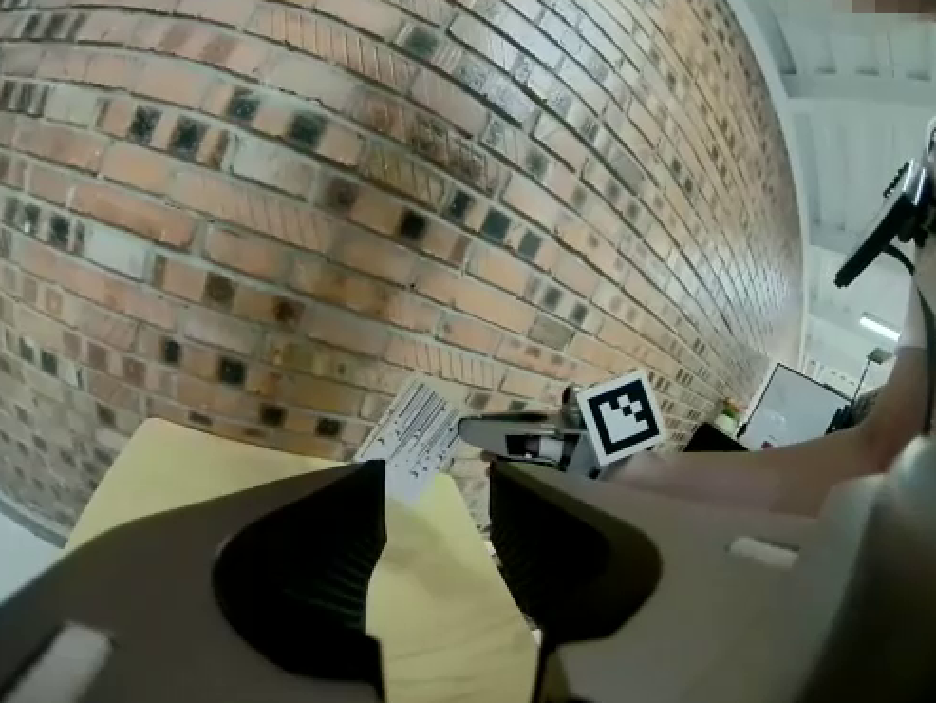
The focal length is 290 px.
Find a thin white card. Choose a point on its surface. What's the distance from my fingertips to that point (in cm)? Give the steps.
Where the fingertips would meet: pixel (456, 464), depth ≈ 11.0 cm
Thin white card: pixel (416, 436), depth ≈ 31.2 cm
Forward = object depth − fingertip depth = 31.2 − 11.0 = 20.2 cm
Right of the fingertips ≈ -3.1 cm
Down from the fingertips ≈ 6.4 cm
Distance = √(forward² + right² + down²) = √(20.2² + (-3.1)² + 6.4²) = 21.4 cm
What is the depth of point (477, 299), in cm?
47.5
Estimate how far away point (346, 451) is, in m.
0.510
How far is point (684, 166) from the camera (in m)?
0.510
